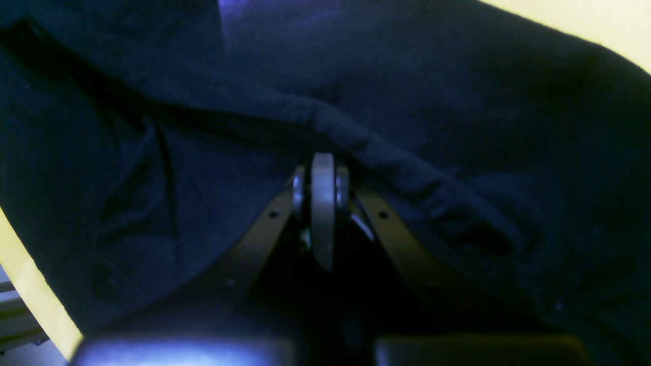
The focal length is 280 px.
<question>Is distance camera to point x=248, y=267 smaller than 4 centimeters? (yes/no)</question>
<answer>No.</answer>
